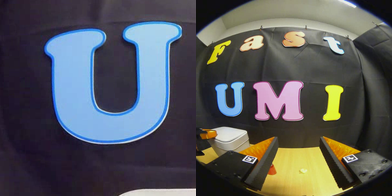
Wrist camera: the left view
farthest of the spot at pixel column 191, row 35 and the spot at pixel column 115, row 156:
The spot at pixel column 115, row 156.
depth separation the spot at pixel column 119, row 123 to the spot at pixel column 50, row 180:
4.9 in.
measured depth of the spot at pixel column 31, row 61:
22.3 in.
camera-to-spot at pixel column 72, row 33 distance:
20.2 in.
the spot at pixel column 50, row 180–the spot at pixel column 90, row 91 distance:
13.2 in.
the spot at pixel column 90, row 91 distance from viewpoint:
19.6 in.
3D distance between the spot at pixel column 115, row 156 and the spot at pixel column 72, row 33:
14.4 in.
